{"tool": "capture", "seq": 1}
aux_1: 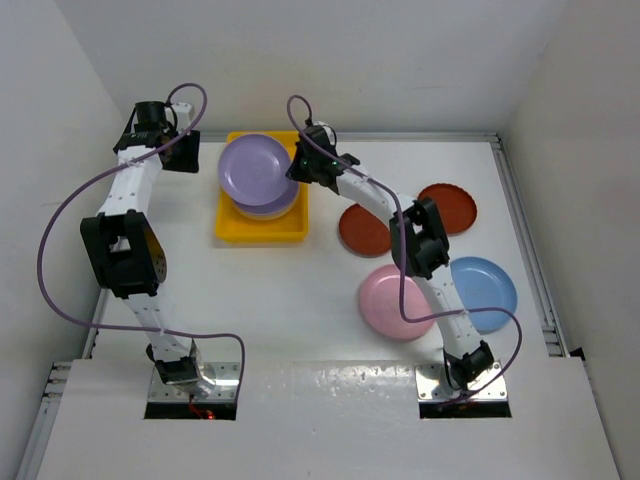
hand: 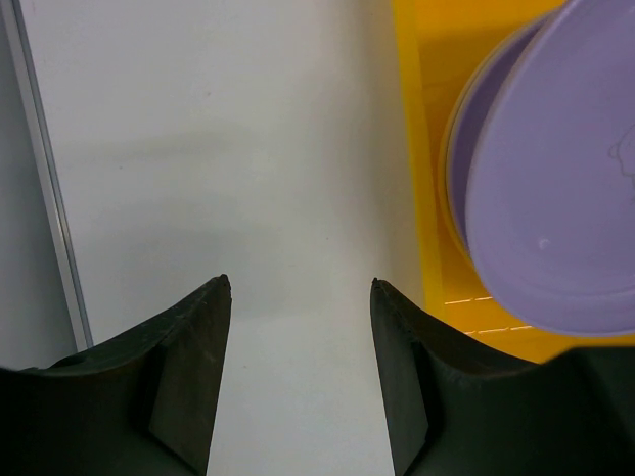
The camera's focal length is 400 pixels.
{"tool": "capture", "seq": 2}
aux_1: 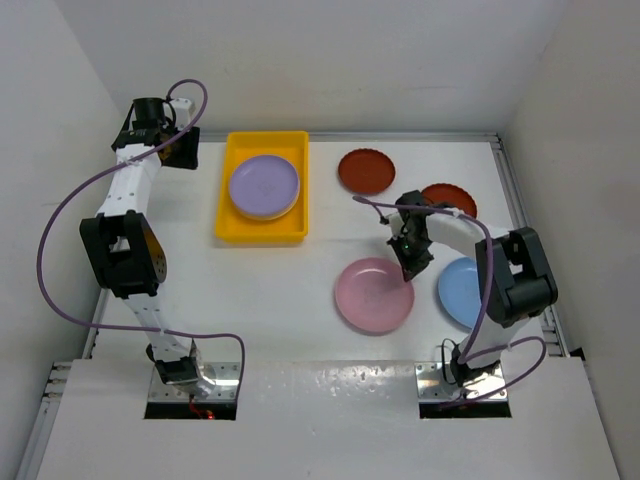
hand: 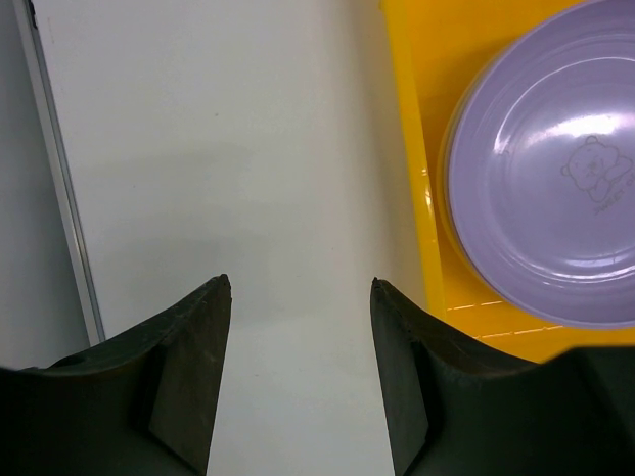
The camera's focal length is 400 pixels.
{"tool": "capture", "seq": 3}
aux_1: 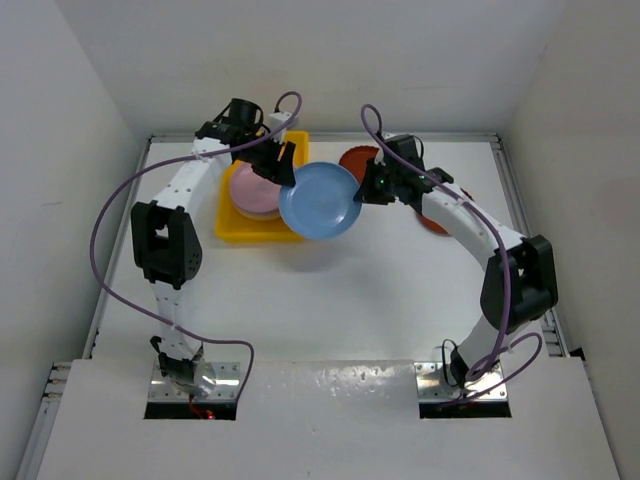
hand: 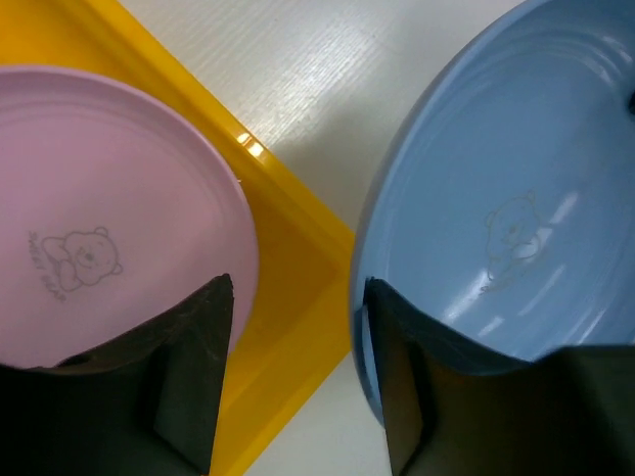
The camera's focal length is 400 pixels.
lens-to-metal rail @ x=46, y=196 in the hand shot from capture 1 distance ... 32.3 cm.
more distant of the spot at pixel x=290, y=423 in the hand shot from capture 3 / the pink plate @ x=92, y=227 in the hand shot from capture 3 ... The spot at pixel x=290, y=423 in the hand shot from capture 3.
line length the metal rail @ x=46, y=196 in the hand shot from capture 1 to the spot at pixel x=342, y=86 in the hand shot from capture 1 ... 25.1 cm.
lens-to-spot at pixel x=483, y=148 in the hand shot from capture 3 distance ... 16.3 cm.
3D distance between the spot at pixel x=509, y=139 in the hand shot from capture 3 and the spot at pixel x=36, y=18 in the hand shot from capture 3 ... 28.5 cm.
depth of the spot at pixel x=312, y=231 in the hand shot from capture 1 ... 31.1 cm.
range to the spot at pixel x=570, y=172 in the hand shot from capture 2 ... 24.9 cm.
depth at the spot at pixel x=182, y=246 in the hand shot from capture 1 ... 32.0 cm.
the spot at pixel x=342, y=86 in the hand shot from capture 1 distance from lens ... 29.3 cm.
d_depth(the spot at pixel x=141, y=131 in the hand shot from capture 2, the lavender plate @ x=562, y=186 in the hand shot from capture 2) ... 7.3 cm.
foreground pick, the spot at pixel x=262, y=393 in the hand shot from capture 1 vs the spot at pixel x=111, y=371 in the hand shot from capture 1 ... The spot at pixel x=111, y=371 in the hand shot from capture 1.
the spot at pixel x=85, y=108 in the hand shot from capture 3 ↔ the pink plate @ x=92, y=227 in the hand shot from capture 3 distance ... 6.4 cm.
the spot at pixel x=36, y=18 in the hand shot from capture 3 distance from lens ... 24.9 cm.
